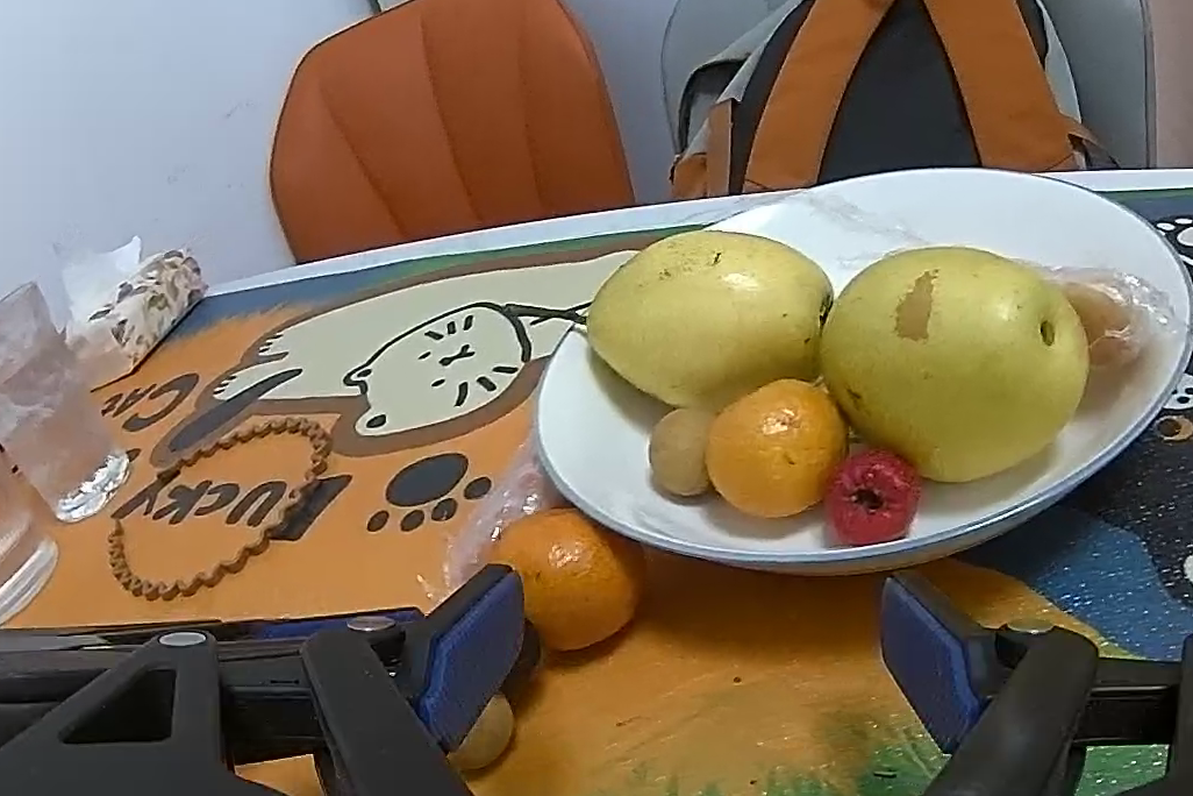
- Want the backpack seen at 890,71 farther from the image centre? Push it from which side, right or left?
= left
- Which side of centre would the yellow fruit seen at 779,443 appear on in a copy of this photo wrongly mirrored left-to-right once, left or right?
= left
